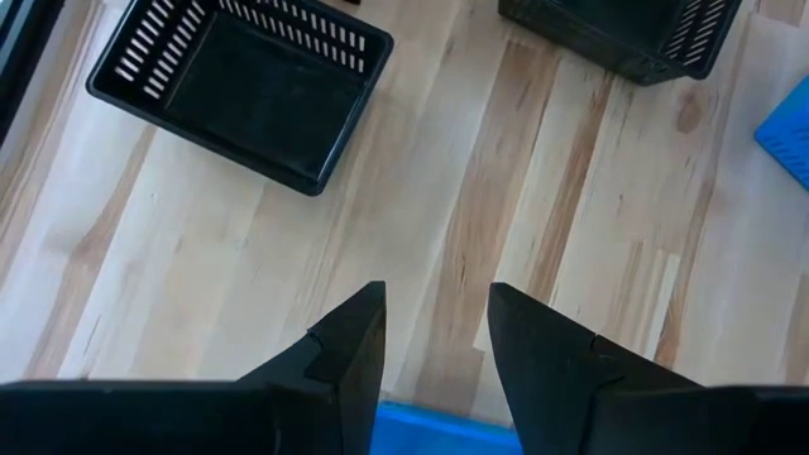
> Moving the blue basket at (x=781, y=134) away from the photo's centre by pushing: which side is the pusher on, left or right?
left
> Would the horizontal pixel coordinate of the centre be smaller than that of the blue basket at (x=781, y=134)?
yes
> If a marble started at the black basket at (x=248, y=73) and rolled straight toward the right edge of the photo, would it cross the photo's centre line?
yes
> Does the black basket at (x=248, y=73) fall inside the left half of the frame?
yes
